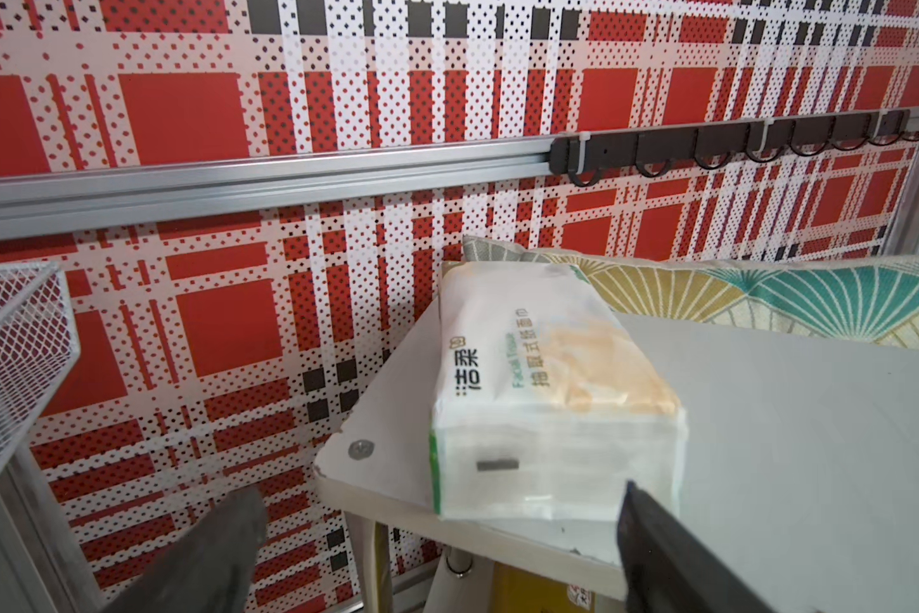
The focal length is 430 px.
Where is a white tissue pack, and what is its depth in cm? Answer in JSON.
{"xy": [555, 414], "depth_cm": 14.7}
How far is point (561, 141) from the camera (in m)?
0.366
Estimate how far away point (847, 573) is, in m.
0.148
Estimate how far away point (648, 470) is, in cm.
14.7
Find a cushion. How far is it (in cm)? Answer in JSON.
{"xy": [889, 303], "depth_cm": 29.6}
